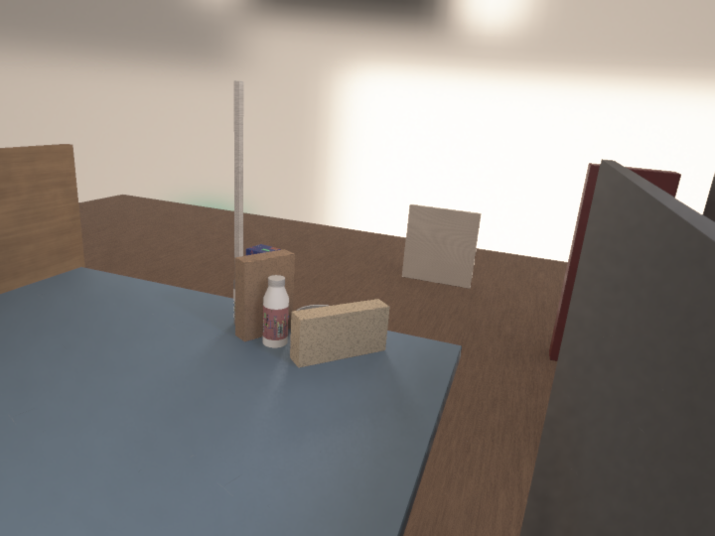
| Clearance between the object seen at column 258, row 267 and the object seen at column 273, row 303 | 0.9 cm |
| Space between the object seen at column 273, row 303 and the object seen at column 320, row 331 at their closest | 4.5 cm |
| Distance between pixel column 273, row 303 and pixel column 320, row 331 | 10.5 cm |
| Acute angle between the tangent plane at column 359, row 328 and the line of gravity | 0° |
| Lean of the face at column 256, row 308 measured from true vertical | 0° |
